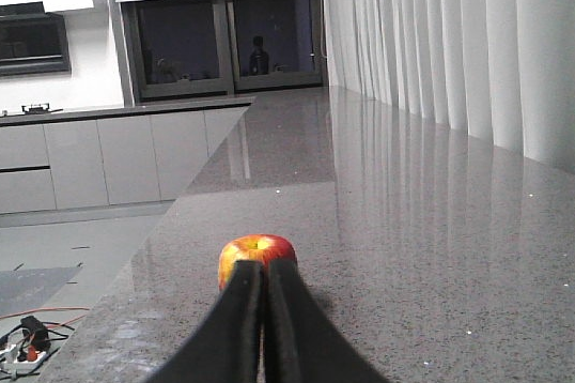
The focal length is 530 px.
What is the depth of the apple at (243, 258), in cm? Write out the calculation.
Real size ≈ 6.5 cm
Edges: (219, 267), (289, 242)
Size in the image = √((289 - 219)² + (267 - 242)²) = 74 px
Distance = focal length · real size / size in the image = 530 · 6.5 / 74 = 46.6 cm
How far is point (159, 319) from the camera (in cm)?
48.1
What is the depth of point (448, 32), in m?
1.370
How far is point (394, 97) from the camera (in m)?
2.202
